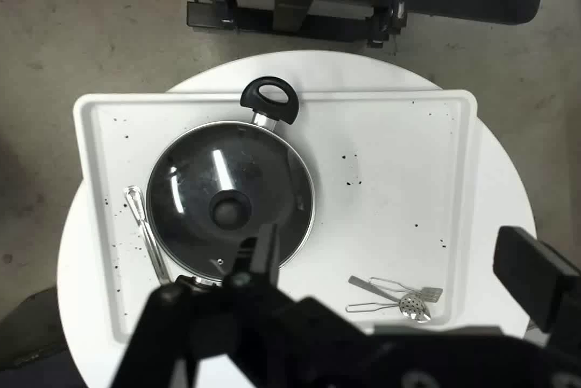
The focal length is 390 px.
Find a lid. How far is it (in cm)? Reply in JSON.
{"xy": [230, 185], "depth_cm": 62.8}
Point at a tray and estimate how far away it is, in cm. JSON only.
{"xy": [385, 143], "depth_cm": 68.6}
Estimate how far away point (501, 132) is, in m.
1.416
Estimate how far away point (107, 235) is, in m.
0.720
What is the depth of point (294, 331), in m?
0.088
